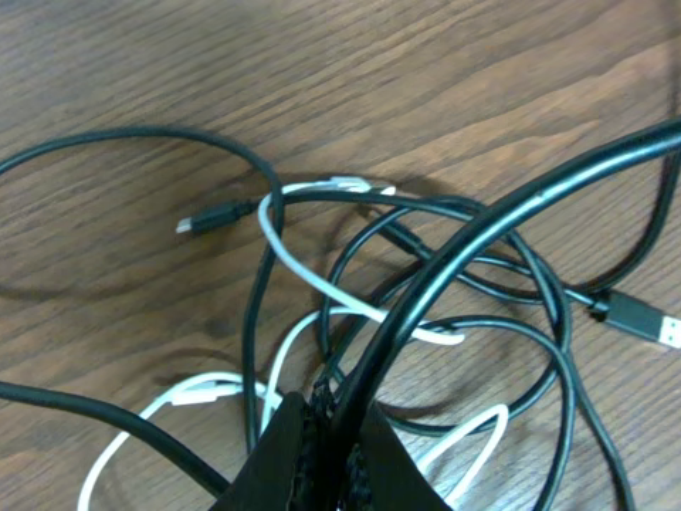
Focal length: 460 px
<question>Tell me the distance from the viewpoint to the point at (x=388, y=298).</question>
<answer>20.2 cm</answer>
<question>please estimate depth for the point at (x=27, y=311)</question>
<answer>18.8 cm</answer>
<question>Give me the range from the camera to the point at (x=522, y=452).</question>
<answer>19.4 cm</answer>
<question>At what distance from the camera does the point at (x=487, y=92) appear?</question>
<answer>22.4 cm</answer>
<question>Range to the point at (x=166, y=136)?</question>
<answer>20.7 cm</answer>
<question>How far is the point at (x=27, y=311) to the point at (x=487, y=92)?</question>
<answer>22.9 cm</answer>
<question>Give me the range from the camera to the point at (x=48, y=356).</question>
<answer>18.5 cm</answer>
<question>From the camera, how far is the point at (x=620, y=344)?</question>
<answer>20.6 cm</answer>
